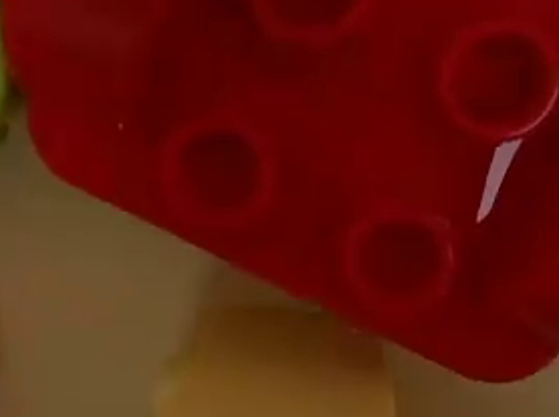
Point (112, 65) lies at roughly 63 mm from the camera.
From the lens, point (170, 411) is about 70 mm away.
Measured from the camera, the closer of point (545, 373) and point (227, 244) is point (227, 244).
Seen from the camera, point (475, 254) lies at a depth of 65 mm.
From the lens, point (275, 170) is about 63 mm away.
From where the picture was taken, point (214, 81) is about 63 mm away.
